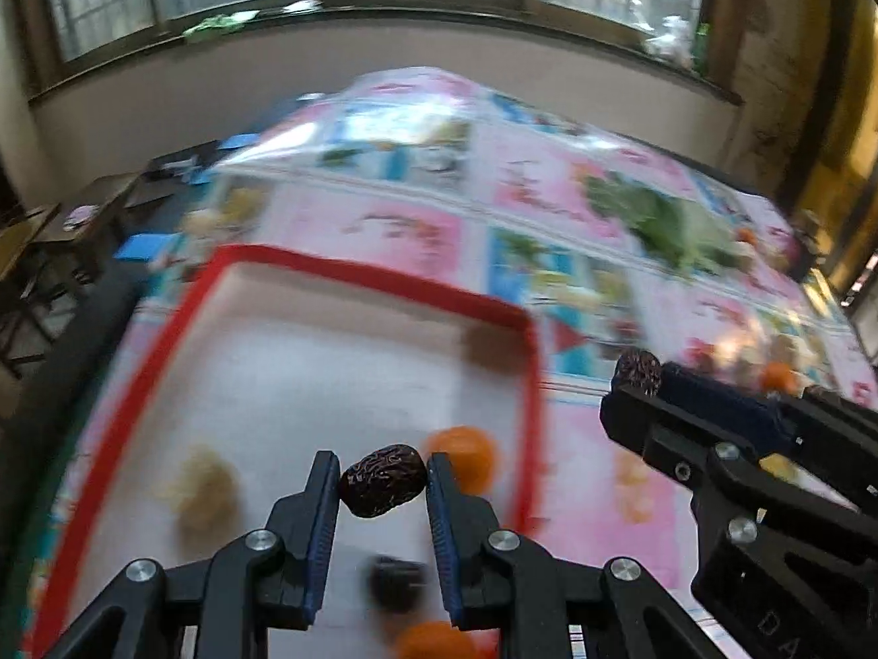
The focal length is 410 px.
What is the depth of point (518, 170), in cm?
32.2
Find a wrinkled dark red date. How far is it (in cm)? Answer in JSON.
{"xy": [385, 479], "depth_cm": 11.0}
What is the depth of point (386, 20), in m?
0.838
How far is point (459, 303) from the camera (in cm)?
22.8
